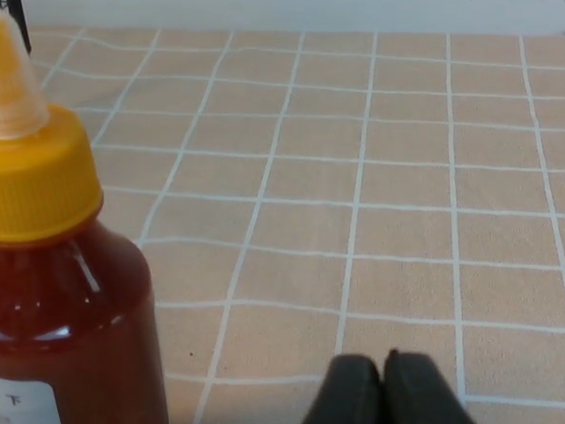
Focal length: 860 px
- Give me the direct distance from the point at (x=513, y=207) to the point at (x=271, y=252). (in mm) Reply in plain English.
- The point at (x=513, y=207) and the point at (x=271, y=252) sit about 125 millimeters from each other.
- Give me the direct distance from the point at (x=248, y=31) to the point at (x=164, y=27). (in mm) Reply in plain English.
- The point at (x=248, y=31) and the point at (x=164, y=27) sit about 61 millimeters from each other.
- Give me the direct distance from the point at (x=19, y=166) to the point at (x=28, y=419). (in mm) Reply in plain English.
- The point at (x=19, y=166) and the point at (x=28, y=419) sit about 67 millimeters from each other.
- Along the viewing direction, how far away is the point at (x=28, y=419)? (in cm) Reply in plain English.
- In camera coordinates, the point at (x=28, y=419) has a depth of 21.9 centimeters.
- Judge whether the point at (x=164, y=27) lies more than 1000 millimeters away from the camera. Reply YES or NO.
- NO.
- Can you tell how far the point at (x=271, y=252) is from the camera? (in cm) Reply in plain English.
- The distance from the camera to the point at (x=271, y=252) is 40.4 centimeters.
